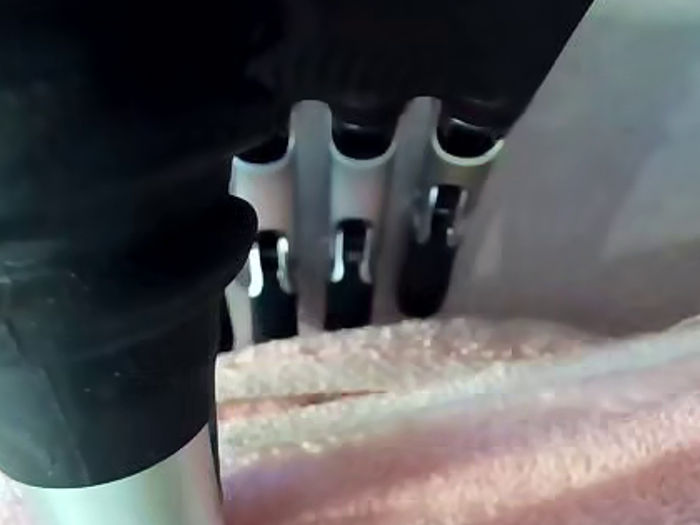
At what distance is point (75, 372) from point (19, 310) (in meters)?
0.010

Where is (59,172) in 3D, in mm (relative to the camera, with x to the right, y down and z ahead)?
(-27, -8, 46)

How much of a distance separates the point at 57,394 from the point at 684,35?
0.445 ft

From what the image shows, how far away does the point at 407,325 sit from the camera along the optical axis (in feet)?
0.388

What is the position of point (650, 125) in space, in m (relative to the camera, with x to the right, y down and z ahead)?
(0.068, -0.030, 0.122)

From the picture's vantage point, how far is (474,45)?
83 millimetres

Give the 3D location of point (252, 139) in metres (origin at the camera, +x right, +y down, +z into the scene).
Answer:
(-0.012, -0.015, 0.064)

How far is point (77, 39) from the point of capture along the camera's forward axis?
1.75 inches

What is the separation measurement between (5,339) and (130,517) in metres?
0.031

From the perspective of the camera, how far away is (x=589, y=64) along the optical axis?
0.116m

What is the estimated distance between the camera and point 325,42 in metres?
0.075

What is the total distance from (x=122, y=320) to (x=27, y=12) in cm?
2.9

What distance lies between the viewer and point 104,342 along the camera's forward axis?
0.177 feet

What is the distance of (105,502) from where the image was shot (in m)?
0.062

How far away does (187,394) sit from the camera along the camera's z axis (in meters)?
0.062

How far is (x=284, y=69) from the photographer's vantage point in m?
0.073

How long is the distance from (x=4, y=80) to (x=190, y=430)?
0.044 m

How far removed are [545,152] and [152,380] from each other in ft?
0.333
